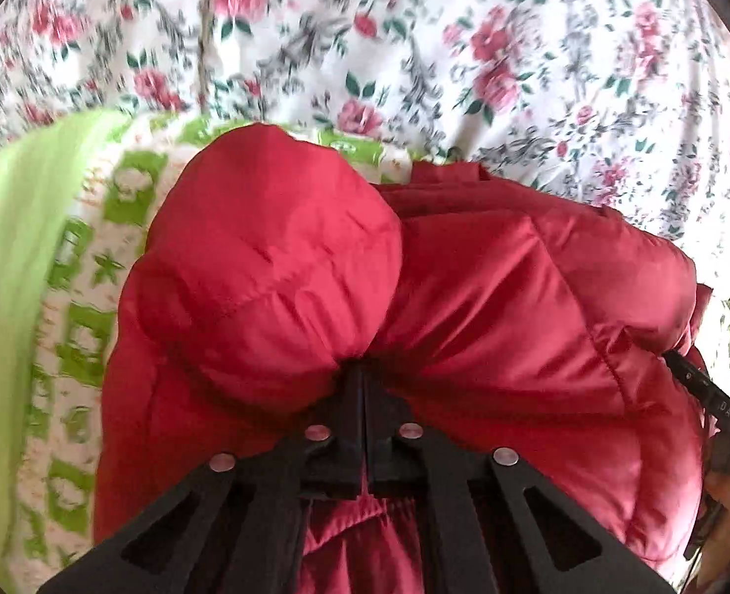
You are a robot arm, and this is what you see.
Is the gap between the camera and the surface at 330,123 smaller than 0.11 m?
no

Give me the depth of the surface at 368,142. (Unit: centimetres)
Roughly 16.0 cm from the viewpoint.

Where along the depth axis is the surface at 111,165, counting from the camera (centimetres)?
Approximately 12.5 cm.

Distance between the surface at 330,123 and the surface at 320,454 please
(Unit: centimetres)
Approximately 17.0 cm.

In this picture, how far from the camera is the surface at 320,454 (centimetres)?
6.7 cm.

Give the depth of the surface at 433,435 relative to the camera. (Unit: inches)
It's roughly 2.9 in from the lens.

